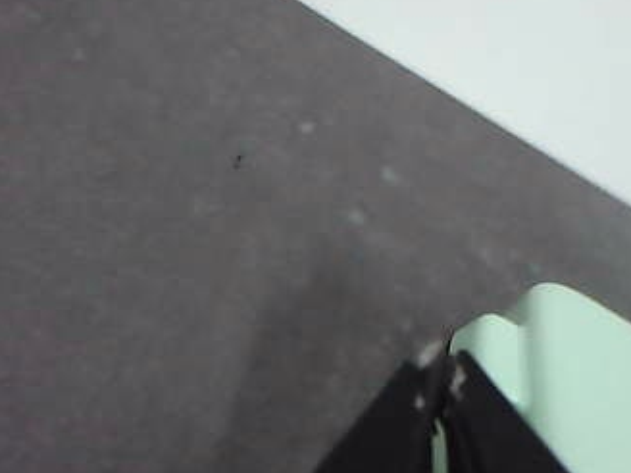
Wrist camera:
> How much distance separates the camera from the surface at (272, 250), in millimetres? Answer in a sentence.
The depth of the surface at (272, 250) is 456 millimetres.
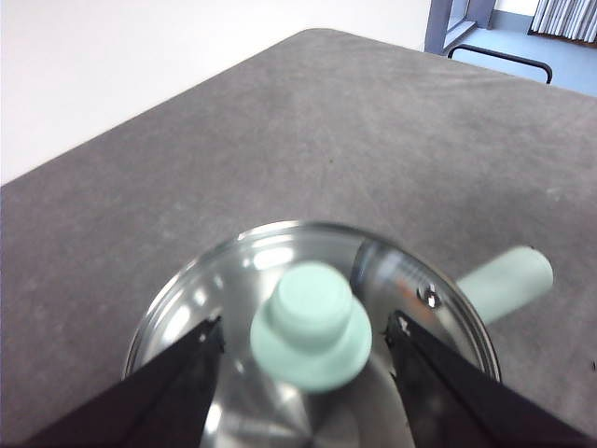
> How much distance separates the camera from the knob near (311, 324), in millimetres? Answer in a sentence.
The depth of the knob near (311, 324) is 155 millimetres.
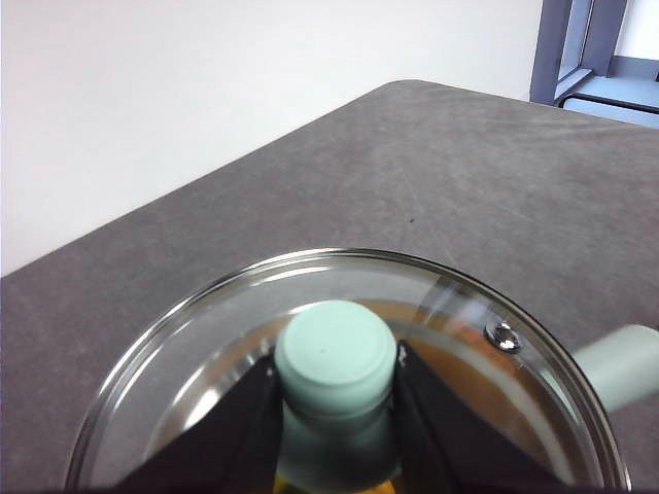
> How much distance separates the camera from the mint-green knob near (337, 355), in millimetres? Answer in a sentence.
The depth of the mint-green knob near (337, 355) is 110 millimetres.
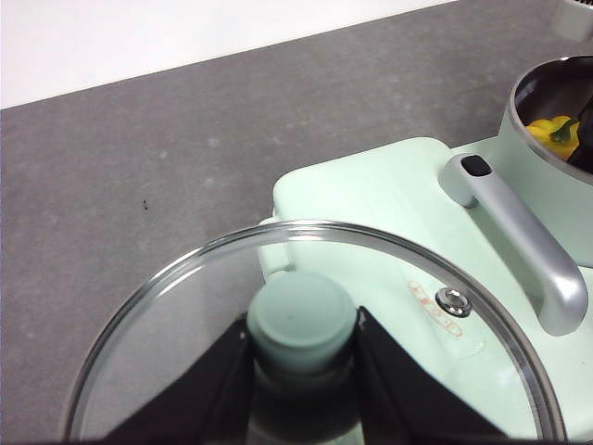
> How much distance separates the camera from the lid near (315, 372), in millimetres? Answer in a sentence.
The depth of the lid near (315, 372) is 108 millimetres.
